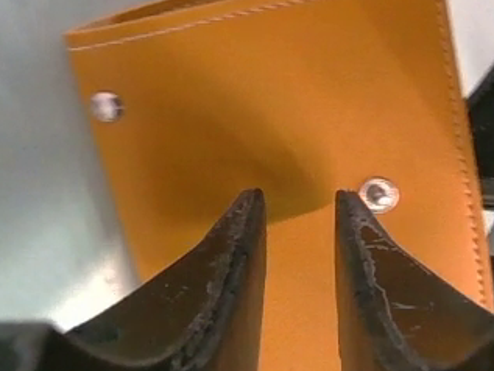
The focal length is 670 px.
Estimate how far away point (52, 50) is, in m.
0.137
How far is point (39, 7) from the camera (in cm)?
13.4
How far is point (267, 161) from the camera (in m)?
0.148
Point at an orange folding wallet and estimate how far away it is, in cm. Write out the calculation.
Position in the image: (267, 81)
Edge pixels: (126, 243), (469, 138)
Size in pixels = √((469 - 126)² + (243 - 138)²) = 359 px
Physical size ≈ 8.2 cm
Distance from the camera = focal length × physical size / size in pixels = 670 × 8.2 / 359 = 15.3 cm
